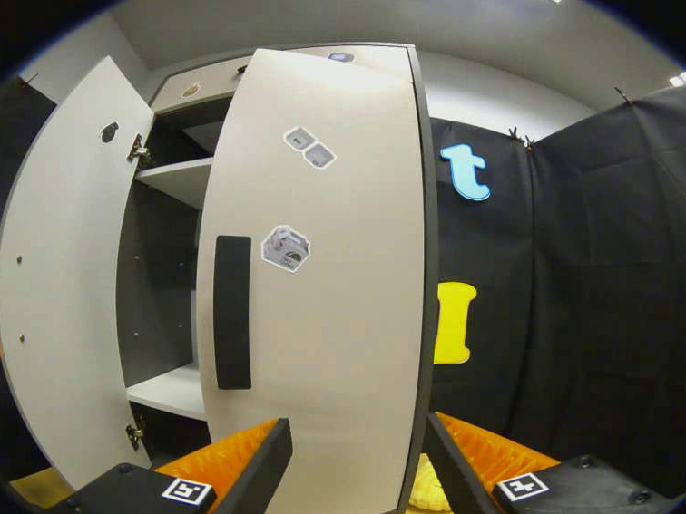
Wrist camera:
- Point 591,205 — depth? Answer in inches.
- ~26.7 in.
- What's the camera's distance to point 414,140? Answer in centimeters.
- ~35.1 cm.
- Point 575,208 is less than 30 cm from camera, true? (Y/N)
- N.
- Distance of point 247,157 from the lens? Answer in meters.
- ~0.335 m.
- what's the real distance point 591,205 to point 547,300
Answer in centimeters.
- ~42.2 cm.
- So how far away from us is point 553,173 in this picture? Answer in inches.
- ~33.7 in.
